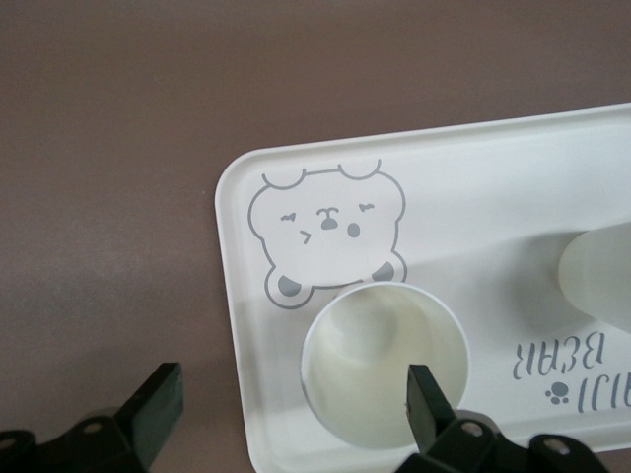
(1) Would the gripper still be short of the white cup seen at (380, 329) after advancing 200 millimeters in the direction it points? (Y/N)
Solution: N.
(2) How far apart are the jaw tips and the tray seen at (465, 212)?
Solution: 162 millimeters.
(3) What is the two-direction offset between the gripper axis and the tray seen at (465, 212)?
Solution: Right 108 millimeters and up 73 millimeters.
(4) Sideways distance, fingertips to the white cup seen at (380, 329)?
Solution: Right 51 millimeters.
